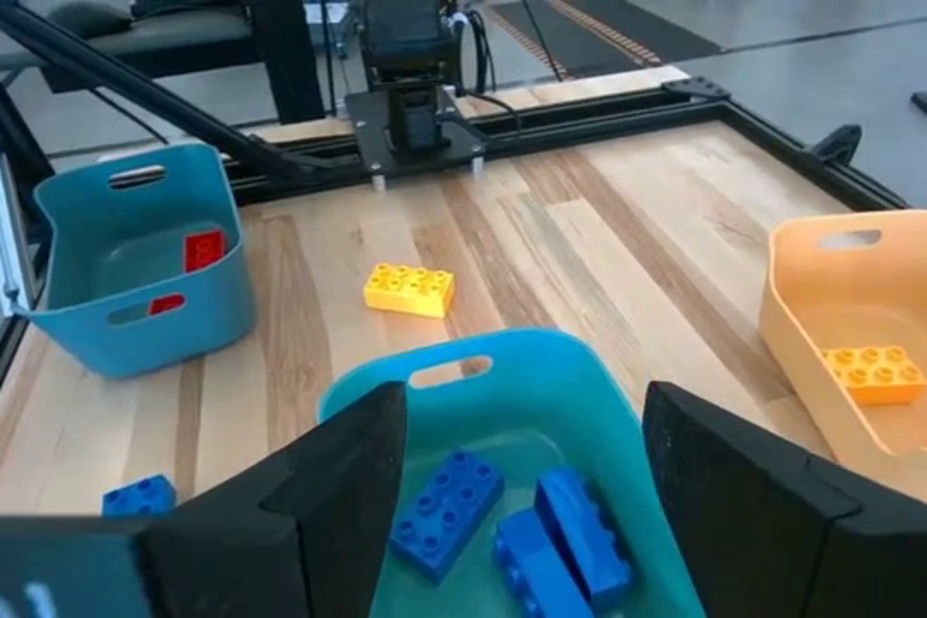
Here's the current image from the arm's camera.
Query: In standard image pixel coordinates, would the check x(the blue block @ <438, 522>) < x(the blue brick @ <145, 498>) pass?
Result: No.
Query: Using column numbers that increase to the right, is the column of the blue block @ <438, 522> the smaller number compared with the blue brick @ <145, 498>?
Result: No.
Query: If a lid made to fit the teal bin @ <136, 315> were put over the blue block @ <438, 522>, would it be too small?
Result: No.
